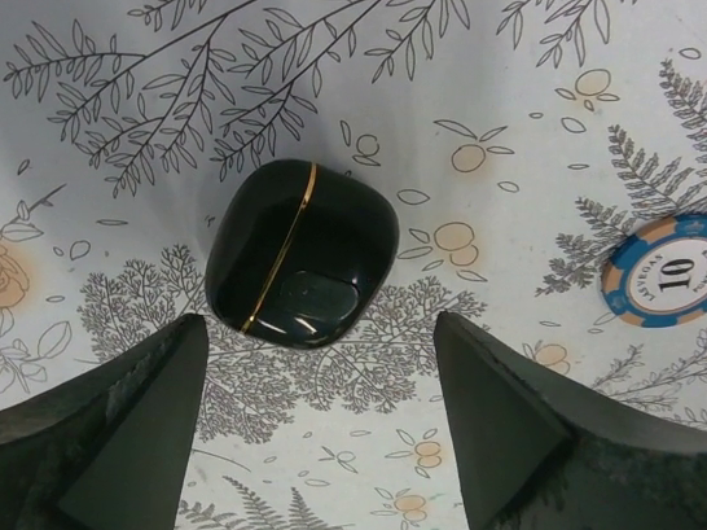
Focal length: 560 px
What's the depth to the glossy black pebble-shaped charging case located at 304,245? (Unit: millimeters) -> Roughly 134 mm.
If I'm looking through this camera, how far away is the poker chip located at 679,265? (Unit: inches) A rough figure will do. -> Roughly 6 in.
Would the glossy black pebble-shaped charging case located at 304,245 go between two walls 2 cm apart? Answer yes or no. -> No.
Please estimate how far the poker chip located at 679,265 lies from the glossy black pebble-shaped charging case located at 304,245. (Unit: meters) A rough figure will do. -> Roughly 0.11 m.
